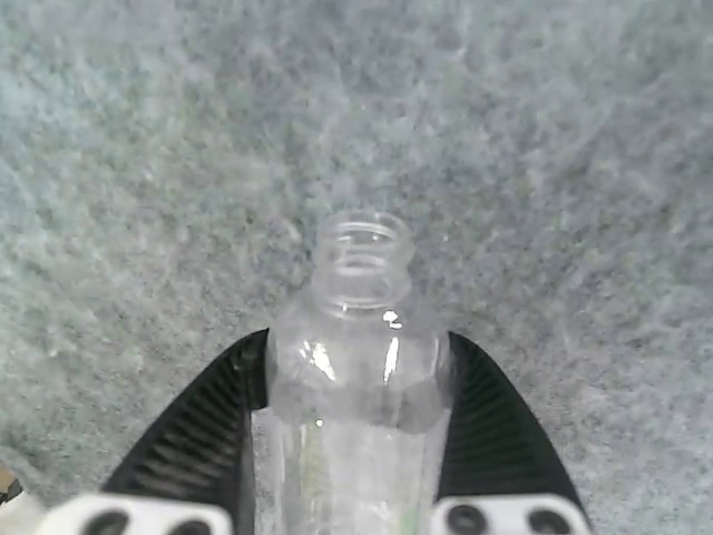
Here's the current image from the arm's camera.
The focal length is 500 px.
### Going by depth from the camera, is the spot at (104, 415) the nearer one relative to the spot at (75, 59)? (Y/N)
N

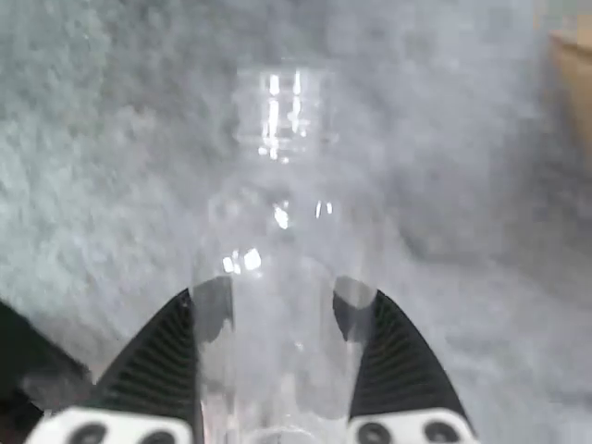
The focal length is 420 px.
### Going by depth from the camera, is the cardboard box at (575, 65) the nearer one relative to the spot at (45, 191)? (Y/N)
Y

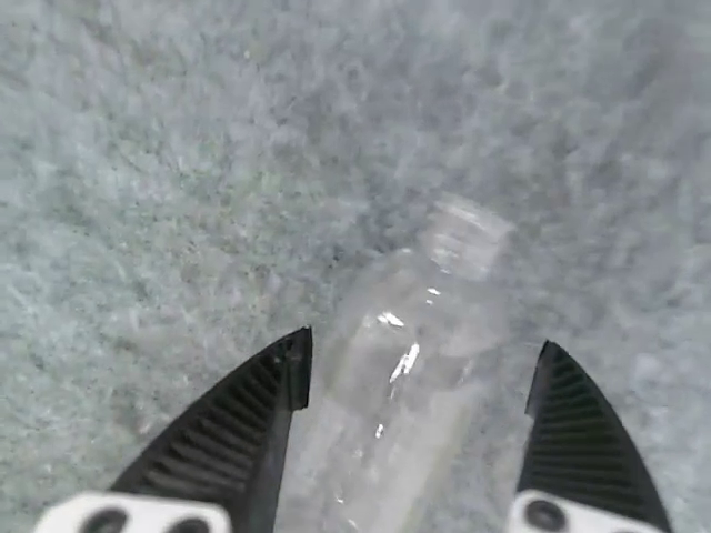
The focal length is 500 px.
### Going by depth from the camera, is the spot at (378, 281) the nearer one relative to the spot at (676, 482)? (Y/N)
Y

